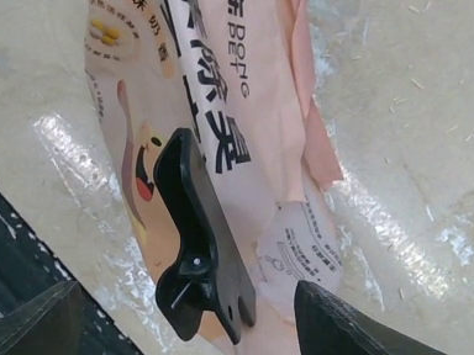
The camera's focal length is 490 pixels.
Is the bag at (199, 38) farther than 7.3 inches from the gripper's fingertips by straight-line distance? Answer yes or no. -> no
Given the location of the black clip at (207, 279), what camera-frame translation (left/right, up/down, forward/back) would bring the bag at (199, 38) to it? Use inches. -> right: 0.1, down: 3.4 and back: 0.5
